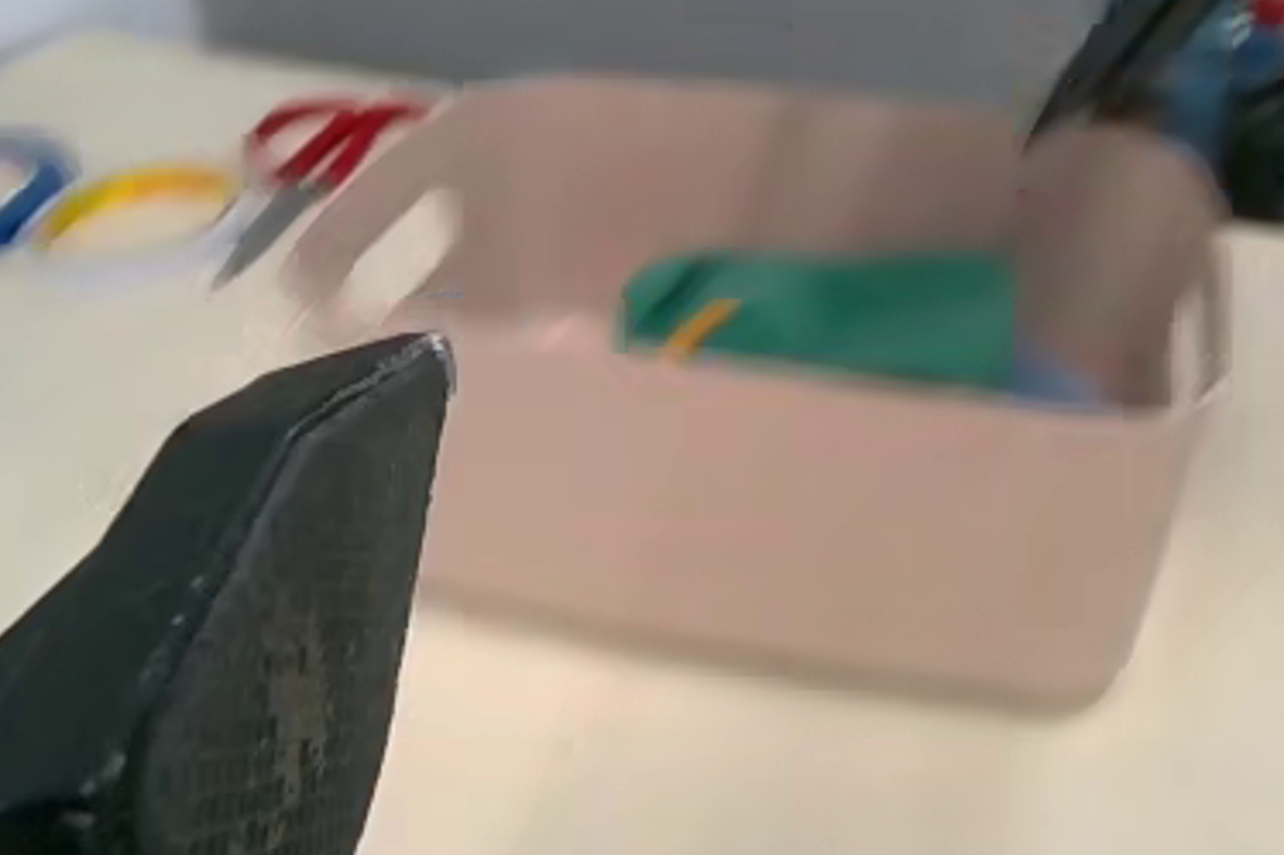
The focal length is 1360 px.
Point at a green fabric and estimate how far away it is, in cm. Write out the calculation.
Position in the image: (925, 321)
Edge pixels: (626, 322), (1014, 322)
Apparent size = 1014 - 626 = 388 px
Actual size: about 12.0 cm
Depth = focal length * actual size / apparent size = 1360 * 12.0 / 388 = 42.1 cm
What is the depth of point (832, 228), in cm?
46.7
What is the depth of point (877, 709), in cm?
34.5
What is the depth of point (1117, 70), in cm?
31.8
